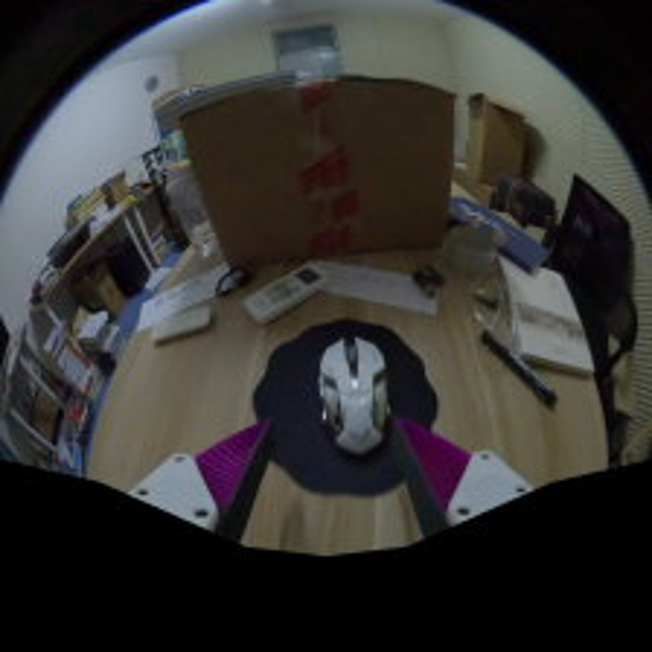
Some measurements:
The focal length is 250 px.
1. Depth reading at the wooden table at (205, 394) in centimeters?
28.7 cm
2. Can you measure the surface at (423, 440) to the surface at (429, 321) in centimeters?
23.8 cm
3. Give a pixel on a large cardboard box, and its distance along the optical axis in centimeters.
(321, 161), 31.2 cm
